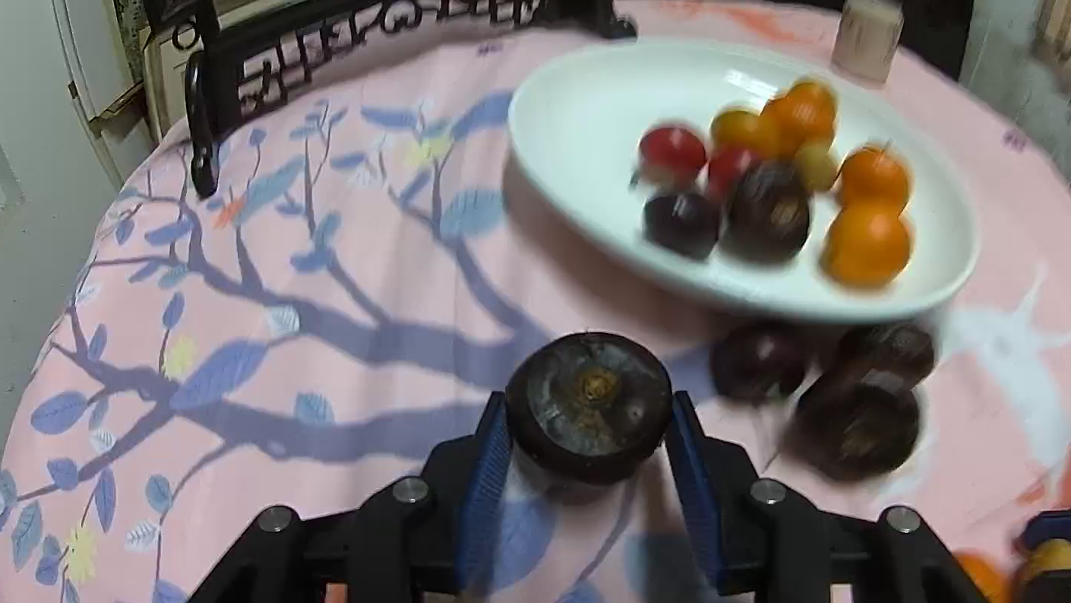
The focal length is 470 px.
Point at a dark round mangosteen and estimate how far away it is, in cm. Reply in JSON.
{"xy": [589, 404], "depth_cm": 10.9}
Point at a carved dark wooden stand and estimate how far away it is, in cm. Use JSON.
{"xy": [405, 22], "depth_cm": 33.2}
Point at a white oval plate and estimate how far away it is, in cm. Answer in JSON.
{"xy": [588, 136], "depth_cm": 24.6}
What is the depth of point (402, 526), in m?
0.07
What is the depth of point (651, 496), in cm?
13.0
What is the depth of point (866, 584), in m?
0.06
